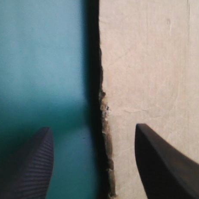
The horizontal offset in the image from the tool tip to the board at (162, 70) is six centimetres to the right.
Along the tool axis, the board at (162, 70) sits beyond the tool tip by seven centimetres.
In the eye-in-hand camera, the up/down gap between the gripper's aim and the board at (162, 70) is two centimetres up.
